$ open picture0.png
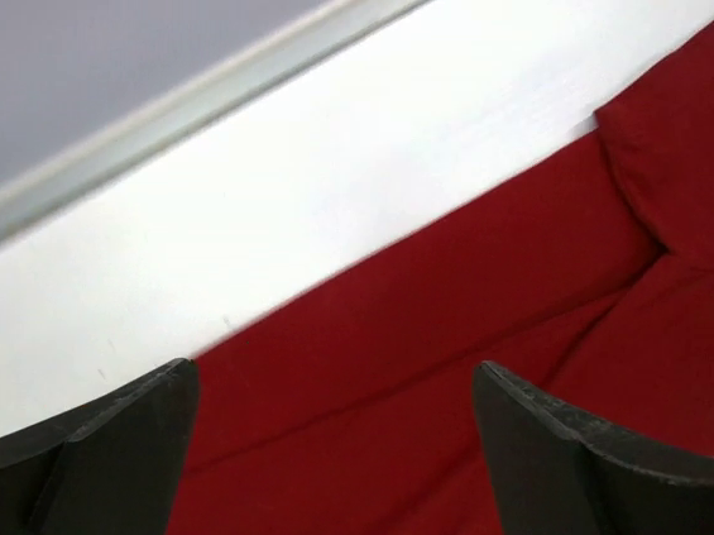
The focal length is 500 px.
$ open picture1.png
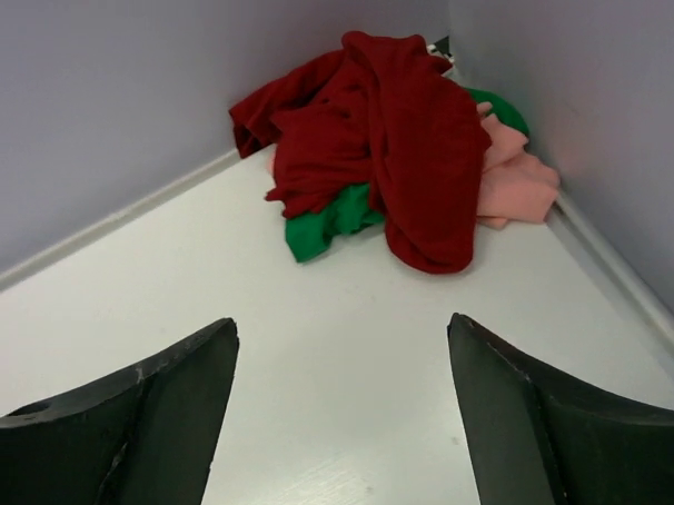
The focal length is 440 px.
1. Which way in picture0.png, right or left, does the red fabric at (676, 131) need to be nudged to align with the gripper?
left
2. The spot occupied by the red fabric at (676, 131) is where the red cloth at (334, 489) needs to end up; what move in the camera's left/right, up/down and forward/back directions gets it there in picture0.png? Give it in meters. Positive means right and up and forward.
(+0.220, +0.229, +0.000)
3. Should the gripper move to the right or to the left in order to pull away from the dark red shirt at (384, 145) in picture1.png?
left
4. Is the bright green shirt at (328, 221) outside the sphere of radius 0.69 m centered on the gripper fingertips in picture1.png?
no
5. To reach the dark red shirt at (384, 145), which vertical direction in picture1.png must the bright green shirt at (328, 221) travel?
up
